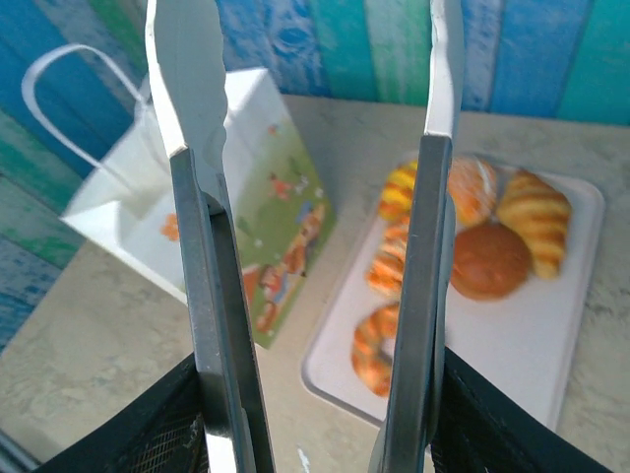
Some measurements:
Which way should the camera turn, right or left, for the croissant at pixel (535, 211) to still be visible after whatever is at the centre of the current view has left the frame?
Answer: Right.
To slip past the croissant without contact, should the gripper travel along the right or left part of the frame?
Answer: Left.
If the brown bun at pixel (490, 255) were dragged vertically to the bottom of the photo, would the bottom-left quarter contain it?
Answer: No.
